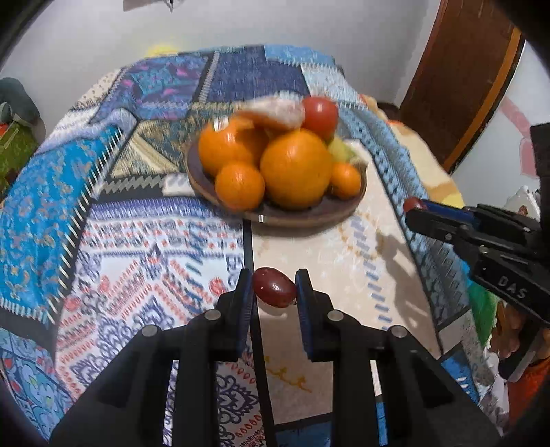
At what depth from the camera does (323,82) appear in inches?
14.92

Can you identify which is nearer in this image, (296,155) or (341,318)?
(341,318)

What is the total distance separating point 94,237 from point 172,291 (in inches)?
4.03

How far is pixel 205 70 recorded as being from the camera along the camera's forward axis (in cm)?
35.0

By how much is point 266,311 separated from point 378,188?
0.189 meters

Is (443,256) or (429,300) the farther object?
(443,256)

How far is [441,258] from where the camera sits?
189 millimetres

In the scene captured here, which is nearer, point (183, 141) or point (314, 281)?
point (314, 281)

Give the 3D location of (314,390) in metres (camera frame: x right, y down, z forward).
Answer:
(0.026, 0.116, 0.109)

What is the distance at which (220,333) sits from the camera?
0.243ft

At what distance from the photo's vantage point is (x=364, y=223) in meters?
0.196

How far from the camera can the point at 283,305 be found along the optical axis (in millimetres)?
124

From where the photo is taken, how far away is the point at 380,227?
200 mm

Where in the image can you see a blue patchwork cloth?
(51,206)

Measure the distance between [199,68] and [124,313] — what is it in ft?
1.518

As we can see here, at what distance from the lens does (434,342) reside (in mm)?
133

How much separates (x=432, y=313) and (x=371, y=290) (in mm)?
82

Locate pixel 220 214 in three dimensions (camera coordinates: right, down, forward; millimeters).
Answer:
(-48, -7, 181)
